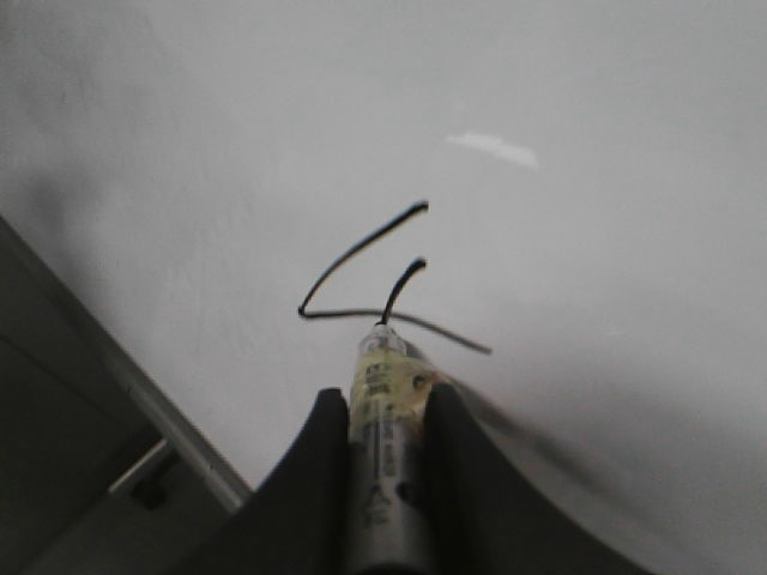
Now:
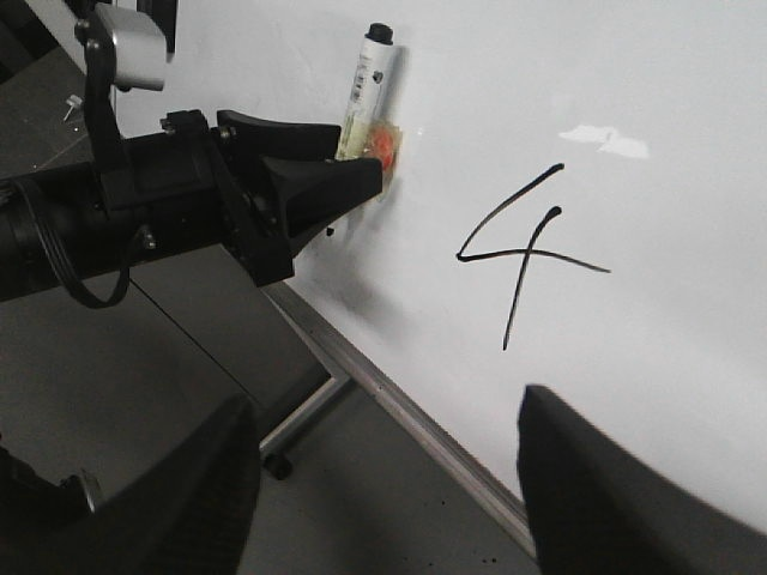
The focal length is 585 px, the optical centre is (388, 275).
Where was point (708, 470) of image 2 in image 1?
out of view
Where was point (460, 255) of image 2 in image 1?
[304, 311]
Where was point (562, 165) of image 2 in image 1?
[426, 204]
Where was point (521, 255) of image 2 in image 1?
[376, 318]
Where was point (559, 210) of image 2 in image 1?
[423, 263]
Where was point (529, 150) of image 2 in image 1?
[385, 180]
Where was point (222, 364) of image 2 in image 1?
[78, 386]
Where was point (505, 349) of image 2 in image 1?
hidden
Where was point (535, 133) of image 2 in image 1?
[392, 158]
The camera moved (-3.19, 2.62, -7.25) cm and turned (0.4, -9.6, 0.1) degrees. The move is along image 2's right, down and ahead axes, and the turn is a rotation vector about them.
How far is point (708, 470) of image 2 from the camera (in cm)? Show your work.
In image 1: out of view, so can't triangulate
Estimated depth: about 21.6 cm
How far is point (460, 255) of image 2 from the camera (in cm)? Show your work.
In image 1: (304, 311)
Lens distortion: small
Without the rotation = (304, 311) rotated by (-0.4, 9.6, -0.1) degrees = (403, 315)
Disparity in y = 315 - 255 = 60 px
Pixels from centre = 315 - 275 = 40 px
Depth = (focal length * move down - pixels from centre * move ahead) / disparity = (585 * 2.62 - 40 * (-7.25)) / 60 = (1532.7 - (-290)) / 60 = 1822.7 / 60 = 30.4 cm
